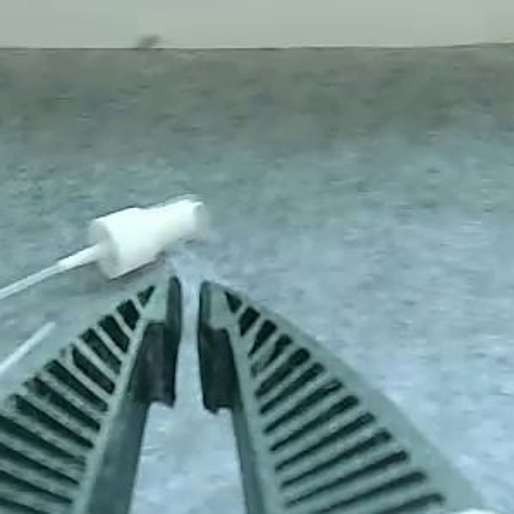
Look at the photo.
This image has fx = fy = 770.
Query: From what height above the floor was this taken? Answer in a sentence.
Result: The lens's height over the floor is 204 millimetres.
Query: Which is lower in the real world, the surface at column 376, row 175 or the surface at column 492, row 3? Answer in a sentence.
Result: The one that's lower is the surface at column 376, row 175.
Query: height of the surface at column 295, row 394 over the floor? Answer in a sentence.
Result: Relative to the floor, the height of the surface at column 295, row 394 is 123 millimetres.
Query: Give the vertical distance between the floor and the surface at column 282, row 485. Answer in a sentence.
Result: Measured up from the floor, the surface at column 282, row 485 is at 126 millimetres.
